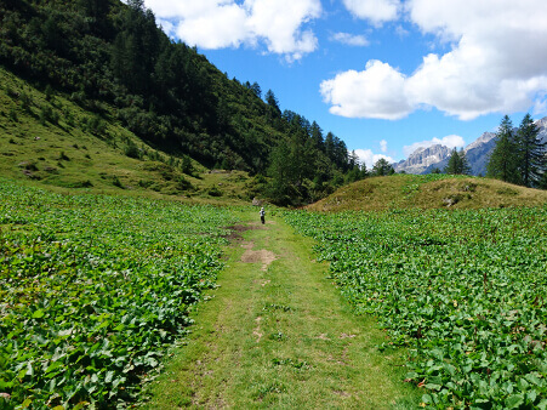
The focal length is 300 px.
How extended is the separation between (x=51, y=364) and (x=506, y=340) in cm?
1068

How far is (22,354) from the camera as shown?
7.28 metres

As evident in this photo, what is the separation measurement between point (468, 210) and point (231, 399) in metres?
37.4

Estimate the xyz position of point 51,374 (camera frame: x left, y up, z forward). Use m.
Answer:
(4.51, -3.50, 6.70)

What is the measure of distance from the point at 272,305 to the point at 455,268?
9.26 metres

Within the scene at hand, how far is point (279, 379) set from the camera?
7.91 m

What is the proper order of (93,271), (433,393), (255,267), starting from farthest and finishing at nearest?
(255,267) > (93,271) > (433,393)

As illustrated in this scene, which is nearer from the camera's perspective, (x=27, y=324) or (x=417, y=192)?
(x=27, y=324)

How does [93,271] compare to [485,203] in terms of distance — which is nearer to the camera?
[93,271]

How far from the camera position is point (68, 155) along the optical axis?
241 ft

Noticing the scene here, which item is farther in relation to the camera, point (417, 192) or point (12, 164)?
point (12, 164)

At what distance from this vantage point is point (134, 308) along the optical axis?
10198mm

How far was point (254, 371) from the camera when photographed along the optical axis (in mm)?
8306

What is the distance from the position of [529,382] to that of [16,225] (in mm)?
28745

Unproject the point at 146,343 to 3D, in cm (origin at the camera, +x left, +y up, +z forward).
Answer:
(350, -390, 880)

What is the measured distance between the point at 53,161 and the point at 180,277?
67.8m

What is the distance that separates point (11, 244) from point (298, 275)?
1453cm

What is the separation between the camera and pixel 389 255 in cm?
1798

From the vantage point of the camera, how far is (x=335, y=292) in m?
14.5

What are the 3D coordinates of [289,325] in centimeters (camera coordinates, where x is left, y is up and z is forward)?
(-66, -456, 1119)

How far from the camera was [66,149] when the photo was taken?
76886 millimetres

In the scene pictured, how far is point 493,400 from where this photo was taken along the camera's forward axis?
5.46 metres

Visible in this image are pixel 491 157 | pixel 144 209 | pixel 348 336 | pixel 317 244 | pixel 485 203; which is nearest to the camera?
pixel 348 336
